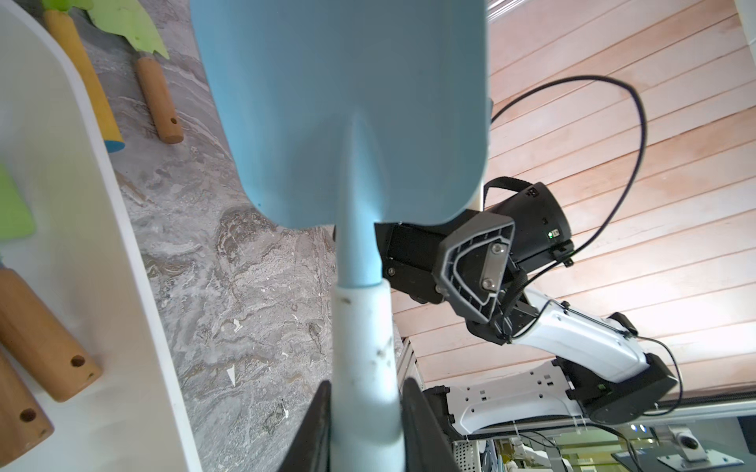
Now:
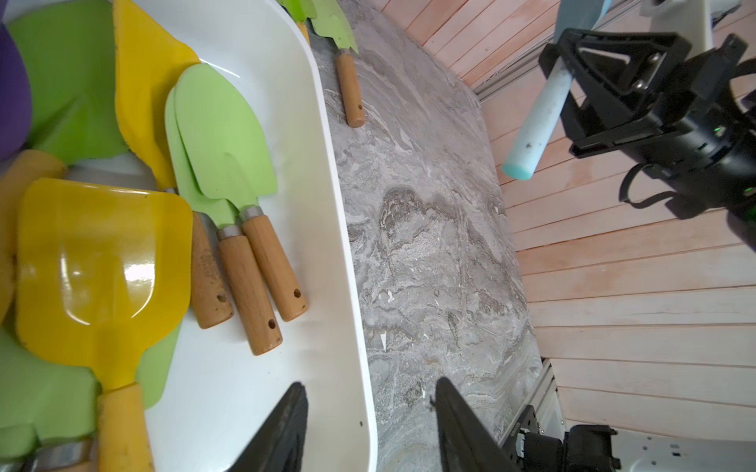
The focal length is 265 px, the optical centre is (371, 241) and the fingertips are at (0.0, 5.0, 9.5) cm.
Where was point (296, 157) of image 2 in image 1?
[64, 189]
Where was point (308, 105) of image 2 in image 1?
[74, 123]
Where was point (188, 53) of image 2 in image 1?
out of view
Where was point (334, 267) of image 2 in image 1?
[133, 319]
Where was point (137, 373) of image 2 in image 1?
out of view
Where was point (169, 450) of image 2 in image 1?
out of view
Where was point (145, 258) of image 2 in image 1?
out of view
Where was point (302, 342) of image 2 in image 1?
[96, 418]
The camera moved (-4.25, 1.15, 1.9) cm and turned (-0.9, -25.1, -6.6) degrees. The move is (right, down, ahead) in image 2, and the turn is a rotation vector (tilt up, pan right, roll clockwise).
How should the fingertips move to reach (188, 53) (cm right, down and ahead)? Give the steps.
Match in image 1: out of view, so can't triangulate
Depth ≈ 18.9 cm
Right of the camera ≈ -13.0 cm
Down from the camera ≈ -12.6 cm
From the fingertips = (right, down, depth) - fingertips = (-13.0, -12.6, 18.9) - (0.0, 5.0, 9.5) = (-13.0, -17.6, 9.4) cm
Between the fingers? no
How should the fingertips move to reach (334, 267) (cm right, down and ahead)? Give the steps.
Match in image 1: (133, 319)
Lens distortion: small
With the camera's turn undone = (133, 319) rotated by (0.9, 25.1, 6.6) degrees = (286, 282)
Disparity in x = 286 - 334 = -48 px
Pixels from centre = 286 - 371 = -85 px
Depth = (focal length · move right - pixels from centre · move ahead) / disparity = (265 · (-4.25) - (-85) · 1.9) / (-48) = (-1126.25 - (-161.5)) / (-48) = -964.75 / (-48) = 20.1 cm
Right of the camera = (x - centre x) · depth / focal length = (334 - 371) · 20.1 / 265 = -2.8 cm
Down from the camera = (y - centre y) · depth / focal length = (267 - 241) · 20.1 / 265 = 2.0 cm
From the fingertips = (right, down, depth) - fingertips = (-2.8, 2.0, 20.1) - (0.0, 5.0, 9.5) = (-2.8, -3.0, 10.6) cm
Between the fingers? no
